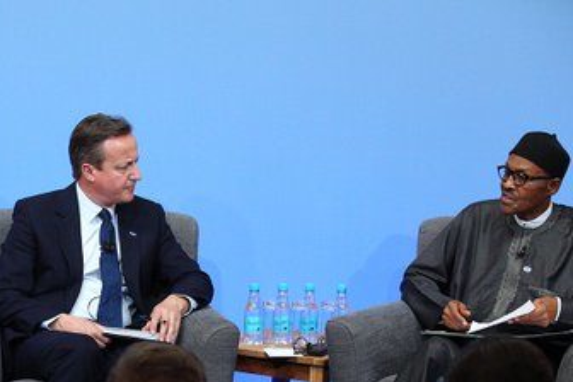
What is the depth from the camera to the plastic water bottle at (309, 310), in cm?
1128.4
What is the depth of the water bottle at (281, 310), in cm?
1095.5
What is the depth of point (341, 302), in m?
11.357
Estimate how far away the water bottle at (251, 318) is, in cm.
1099.1
